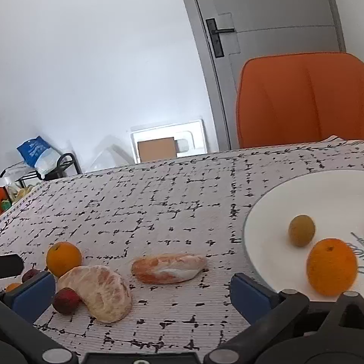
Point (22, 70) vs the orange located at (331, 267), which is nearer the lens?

Should be the orange located at (331, 267).

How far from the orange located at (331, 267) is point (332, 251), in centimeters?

About 1.1cm apart.

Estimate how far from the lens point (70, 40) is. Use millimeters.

Maybe 1558mm.

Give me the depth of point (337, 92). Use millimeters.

Somewhere near 650mm.

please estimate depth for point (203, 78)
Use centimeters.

The depth is 156.5cm.

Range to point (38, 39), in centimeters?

It's roughly 156.4cm from the lens.

